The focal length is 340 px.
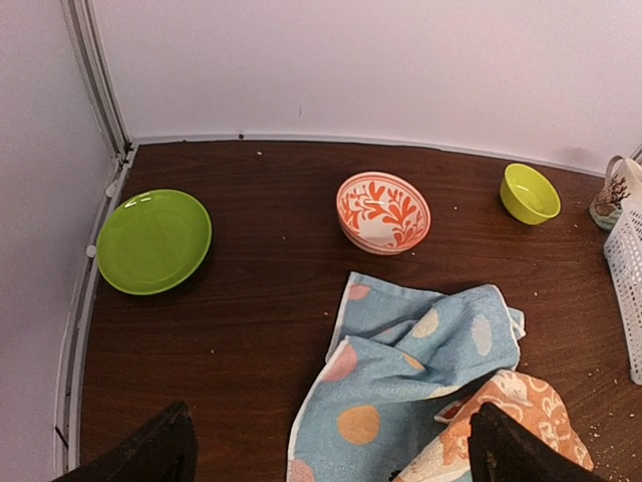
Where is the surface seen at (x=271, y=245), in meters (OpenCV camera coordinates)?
(-0.071, -0.007, 0.408)

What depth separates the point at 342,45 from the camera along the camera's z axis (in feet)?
1.367

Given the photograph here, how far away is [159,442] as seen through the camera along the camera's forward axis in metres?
0.071

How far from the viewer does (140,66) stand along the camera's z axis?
394 mm

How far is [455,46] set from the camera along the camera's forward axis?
0.420 meters

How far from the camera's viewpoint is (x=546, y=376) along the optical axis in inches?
14.19

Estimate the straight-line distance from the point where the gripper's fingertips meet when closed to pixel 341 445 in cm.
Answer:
24.3

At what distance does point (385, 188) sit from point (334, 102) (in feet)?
0.595

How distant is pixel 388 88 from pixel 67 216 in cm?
50.8

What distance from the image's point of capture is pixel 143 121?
475 millimetres

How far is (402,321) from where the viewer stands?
0.372 m

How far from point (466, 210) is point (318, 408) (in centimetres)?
36.6

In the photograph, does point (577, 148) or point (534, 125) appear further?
point (577, 148)

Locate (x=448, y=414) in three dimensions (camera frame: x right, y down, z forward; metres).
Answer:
(0.124, 0.169, 0.310)

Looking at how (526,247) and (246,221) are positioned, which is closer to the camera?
(246,221)

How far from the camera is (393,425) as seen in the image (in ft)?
1.016

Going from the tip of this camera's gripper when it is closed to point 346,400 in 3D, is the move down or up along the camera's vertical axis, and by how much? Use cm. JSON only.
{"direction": "down", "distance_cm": 8.3}

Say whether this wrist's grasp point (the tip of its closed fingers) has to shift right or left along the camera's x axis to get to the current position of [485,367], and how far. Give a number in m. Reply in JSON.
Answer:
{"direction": "right", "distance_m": 0.163}

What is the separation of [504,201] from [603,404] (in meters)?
0.356

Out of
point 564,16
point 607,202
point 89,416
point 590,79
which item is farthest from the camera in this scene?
point 607,202

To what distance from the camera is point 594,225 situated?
540mm

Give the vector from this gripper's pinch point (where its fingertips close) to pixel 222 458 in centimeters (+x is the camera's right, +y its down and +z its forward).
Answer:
(-10.4, 14.5, 17.8)

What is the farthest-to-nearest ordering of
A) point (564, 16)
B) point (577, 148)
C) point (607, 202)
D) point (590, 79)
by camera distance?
point (577, 148), point (607, 202), point (590, 79), point (564, 16)

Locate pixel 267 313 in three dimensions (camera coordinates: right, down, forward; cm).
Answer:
(-6.8, 6.8, 36.0)

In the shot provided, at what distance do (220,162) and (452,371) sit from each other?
16.27 inches

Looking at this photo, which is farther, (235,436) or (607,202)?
(607,202)

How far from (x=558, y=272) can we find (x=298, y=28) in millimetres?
533
